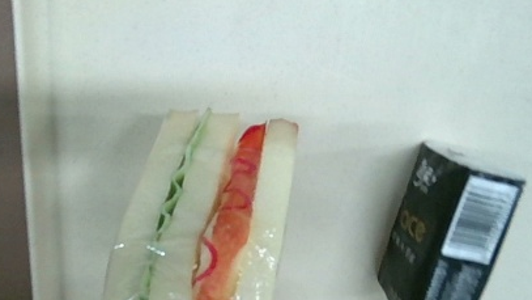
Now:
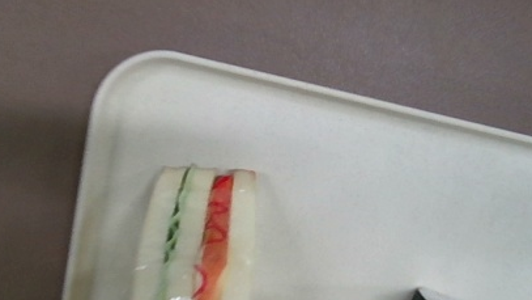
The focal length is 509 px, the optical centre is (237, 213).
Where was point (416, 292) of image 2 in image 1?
[422, 146]
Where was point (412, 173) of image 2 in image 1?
[399, 2]
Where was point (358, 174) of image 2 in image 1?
[335, 14]
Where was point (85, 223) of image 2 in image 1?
[33, 120]
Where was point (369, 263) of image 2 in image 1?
[363, 120]
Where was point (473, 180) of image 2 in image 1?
out of view
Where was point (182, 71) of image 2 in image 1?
out of view
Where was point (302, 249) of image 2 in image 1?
[283, 115]
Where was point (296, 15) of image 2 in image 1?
out of view
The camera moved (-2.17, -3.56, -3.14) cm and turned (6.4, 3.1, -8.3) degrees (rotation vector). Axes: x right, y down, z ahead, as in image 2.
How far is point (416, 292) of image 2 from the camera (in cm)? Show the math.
Match in image 1: (422, 146)
Lens distortion: small
Corrected for the turn = (422, 146) rotated by (-6.4, -3.1, 8.3) degrees = (394, 228)
Shift in y = 228 - 292 = -64 px
Pixels from centre = 228 - 213 = 15 px
Depth = (focal length * move down - pixels from centre * move ahead) / shift = (509 * (-3.56) - 15 * (-3.14)) / (-64) = (-1812.04 - (-47.1)) / (-64) = -1764.94 / (-64) = 27.6 cm
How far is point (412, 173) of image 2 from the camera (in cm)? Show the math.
Match in image 1: (399, 2)
Lens distortion: small
Corrected for the turn = (399, 2) rotated by (-6.4, -3.1, 8.3) degrees = (387, 91)
Shift in y = 91 - 173 = -82 px
Pixels from centre = 91 - 213 = -122 px
Depth = (focal length * move down - pixels from centre * move ahead) / shift = (509 * (-3.56) - (-122) * (-3.14)) / (-82) = (-1812.04 - 383.08) / (-82) = -2195.12 / (-82) = 26.8 cm
